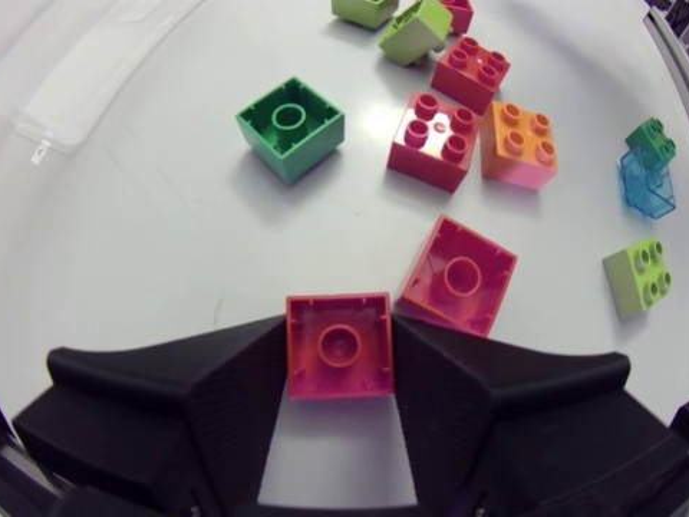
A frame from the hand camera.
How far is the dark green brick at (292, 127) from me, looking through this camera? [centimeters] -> 11.5
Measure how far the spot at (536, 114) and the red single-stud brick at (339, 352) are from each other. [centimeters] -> 13.1
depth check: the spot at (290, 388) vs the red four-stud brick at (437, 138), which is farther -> red four-stud brick at (437, 138)
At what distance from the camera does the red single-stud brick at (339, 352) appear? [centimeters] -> 9.9
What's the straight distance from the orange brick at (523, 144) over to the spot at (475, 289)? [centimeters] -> 6.6
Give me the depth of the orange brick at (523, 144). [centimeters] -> 11.4
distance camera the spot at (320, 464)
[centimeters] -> 10.4
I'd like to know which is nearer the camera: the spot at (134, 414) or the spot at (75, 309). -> spot at (134, 414)
